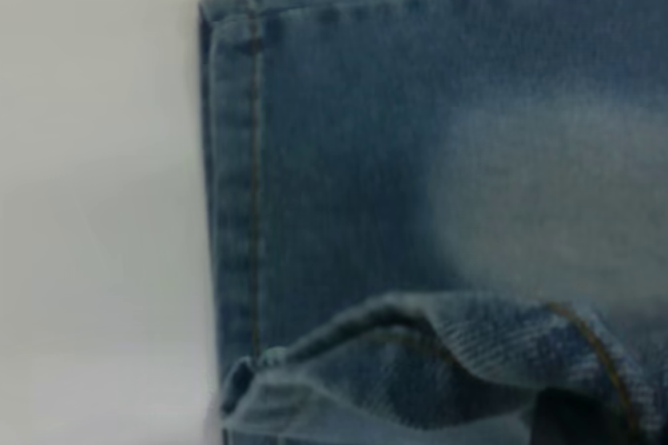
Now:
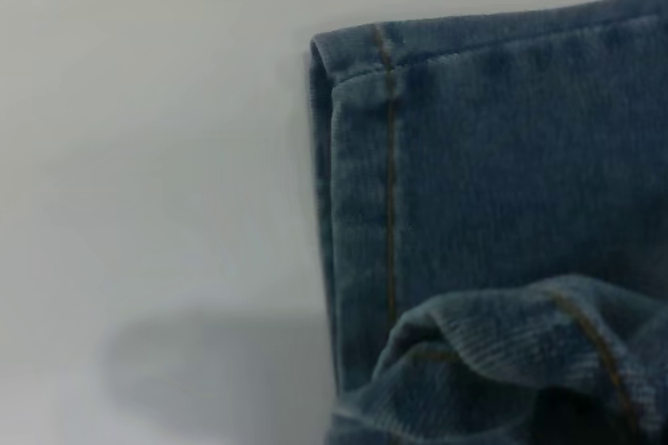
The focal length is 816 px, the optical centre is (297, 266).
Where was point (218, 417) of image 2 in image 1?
[111, 295]
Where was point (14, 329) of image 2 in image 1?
out of view
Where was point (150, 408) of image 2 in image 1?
[59, 287]
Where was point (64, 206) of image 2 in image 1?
[2, 146]
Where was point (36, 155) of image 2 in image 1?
out of view
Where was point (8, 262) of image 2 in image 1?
out of view
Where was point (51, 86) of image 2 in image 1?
out of view
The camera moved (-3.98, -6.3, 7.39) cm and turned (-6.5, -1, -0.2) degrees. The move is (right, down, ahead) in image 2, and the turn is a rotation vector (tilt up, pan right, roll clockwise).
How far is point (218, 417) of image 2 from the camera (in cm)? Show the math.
Match in image 1: (111, 295)
Lens distortion: small
Corrected for the turn = (111, 295) rotated by (6.5, 1, 0.2) degrees = (126, 202)
Disparity in y = 202 - 417 = -215 px
Pixels from centre = 202 - 266 = -64 px
Depth = (focal length · move down - pixels from centre · move ahead) / disparity = (816 · (-6.3) - (-64) · 7.39) / (-215) = (-5140.8 - (-472.96)) / (-215) = -4667.84 / (-215) = 21.7 cm
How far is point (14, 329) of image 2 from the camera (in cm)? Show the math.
Match in image 1: out of view, so can't triangulate
Depth ≈ 21.9 cm
